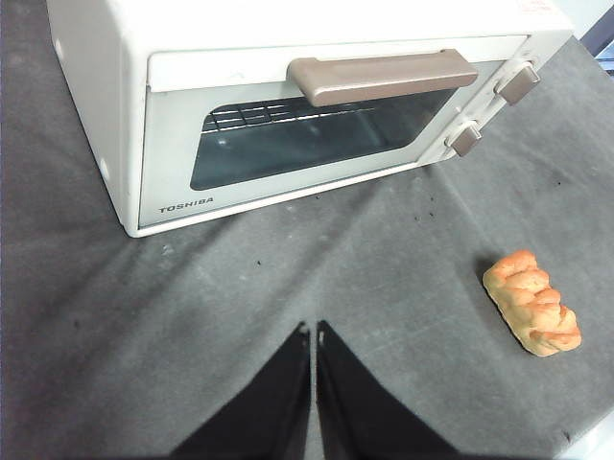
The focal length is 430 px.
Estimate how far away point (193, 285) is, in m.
0.351
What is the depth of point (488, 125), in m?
0.621
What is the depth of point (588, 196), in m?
0.620
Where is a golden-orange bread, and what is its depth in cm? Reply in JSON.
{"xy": [542, 323], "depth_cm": 40.7}
